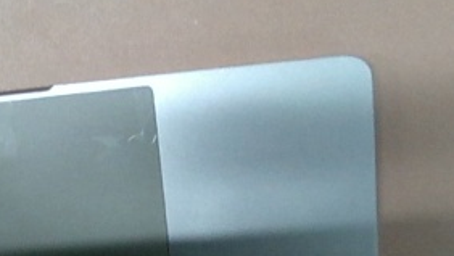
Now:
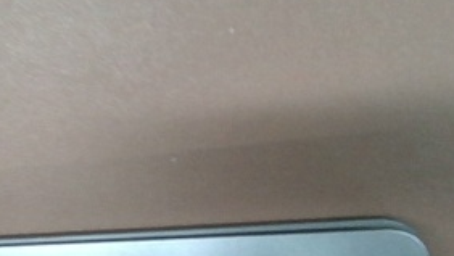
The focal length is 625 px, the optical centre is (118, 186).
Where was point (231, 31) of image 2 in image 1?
out of view
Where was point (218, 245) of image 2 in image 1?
[228, 79]
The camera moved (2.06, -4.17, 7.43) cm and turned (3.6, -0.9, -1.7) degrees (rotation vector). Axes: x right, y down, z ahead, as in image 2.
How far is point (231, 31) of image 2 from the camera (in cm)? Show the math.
Same point in image 1: out of view, so can't triangulate
Estimated depth: about 17.1 cm
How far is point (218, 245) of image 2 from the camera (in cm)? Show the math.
Same point in image 1: (228, 79)
Lens distortion: small
With the camera's turn undone = (228, 79) rotated by (-3.6, 0.9, 1.7) degrees = (240, 122)
Disparity in y = 122 - 245 = -123 px
Pixels from centre = 122 - 186 = -64 px
Depth = (focal length * move down - pixels from centre * move ahead) / disparity = (625 * (-4.17) - (-64) * 7.43) / (-123) = (-2606.25 - (-475.52)) / (-123) = -2130.73 / (-123) = 17.3 cm
